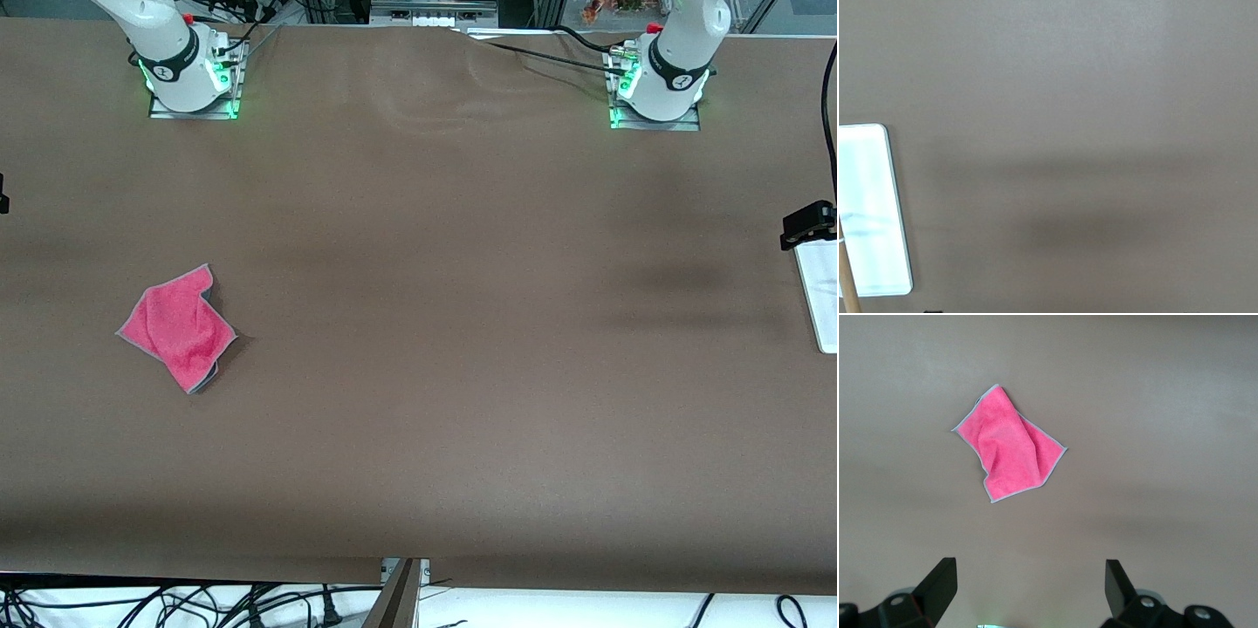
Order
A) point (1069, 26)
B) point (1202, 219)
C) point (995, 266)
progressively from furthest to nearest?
1. point (995, 266)
2. point (1202, 219)
3. point (1069, 26)

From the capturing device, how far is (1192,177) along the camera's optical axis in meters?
0.51

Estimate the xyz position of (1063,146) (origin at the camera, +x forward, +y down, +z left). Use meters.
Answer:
(0.519, -0.012, -0.020)

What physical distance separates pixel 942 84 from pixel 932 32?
62 mm

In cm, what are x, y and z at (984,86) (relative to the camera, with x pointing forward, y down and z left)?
(51.3, -8.7, 7.8)

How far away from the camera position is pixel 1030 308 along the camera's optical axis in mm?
573

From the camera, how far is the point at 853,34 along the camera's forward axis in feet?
1.69

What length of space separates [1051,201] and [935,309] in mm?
235

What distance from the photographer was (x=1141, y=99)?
19.58 inches

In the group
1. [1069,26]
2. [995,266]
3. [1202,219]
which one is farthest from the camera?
[995,266]

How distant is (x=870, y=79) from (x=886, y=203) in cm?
16.1

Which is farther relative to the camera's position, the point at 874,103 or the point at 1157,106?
the point at 874,103

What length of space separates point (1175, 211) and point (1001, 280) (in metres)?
0.26

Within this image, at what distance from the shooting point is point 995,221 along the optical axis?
0.55m

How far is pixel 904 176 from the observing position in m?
0.55

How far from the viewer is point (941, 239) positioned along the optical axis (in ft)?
1.84

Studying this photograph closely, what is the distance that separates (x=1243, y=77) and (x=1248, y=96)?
0.03m

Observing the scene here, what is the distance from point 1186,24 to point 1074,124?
0.18 metres

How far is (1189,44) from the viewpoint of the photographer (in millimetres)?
478

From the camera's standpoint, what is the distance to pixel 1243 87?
1.580ft

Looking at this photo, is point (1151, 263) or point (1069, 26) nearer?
point (1069, 26)

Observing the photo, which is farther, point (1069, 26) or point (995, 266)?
point (995, 266)

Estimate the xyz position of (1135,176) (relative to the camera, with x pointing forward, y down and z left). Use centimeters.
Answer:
(51.8, 2.7, -11.5)
